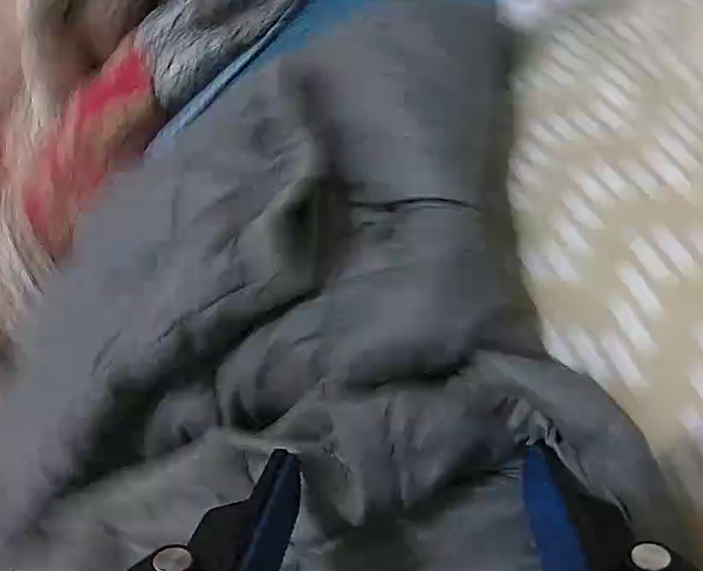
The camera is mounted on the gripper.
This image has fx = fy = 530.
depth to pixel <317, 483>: 0.125 m
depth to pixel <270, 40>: 0.450 m
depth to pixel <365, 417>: 0.126 m
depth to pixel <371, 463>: 0.120 m
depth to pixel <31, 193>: 0.547 m
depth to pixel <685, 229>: 0.117 m
